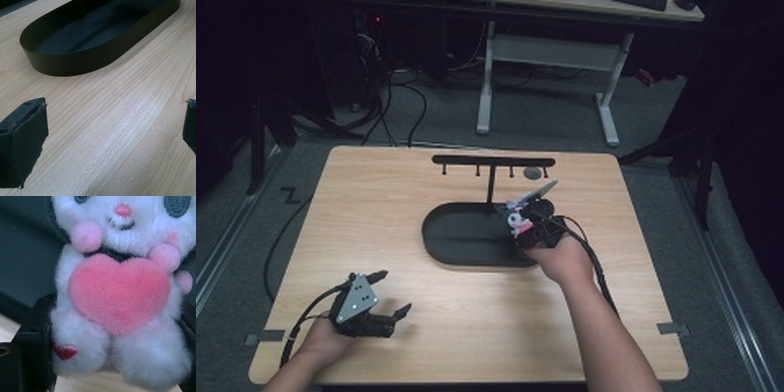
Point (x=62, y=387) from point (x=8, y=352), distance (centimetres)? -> 10.7
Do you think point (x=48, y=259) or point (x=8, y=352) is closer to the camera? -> point (x=8, y=352)
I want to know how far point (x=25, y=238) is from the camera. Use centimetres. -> 17.4
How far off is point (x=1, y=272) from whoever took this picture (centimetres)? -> 17.1
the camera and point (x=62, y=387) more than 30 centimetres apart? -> no
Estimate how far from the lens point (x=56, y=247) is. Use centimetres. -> 17.4
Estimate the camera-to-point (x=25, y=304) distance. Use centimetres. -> 16.9
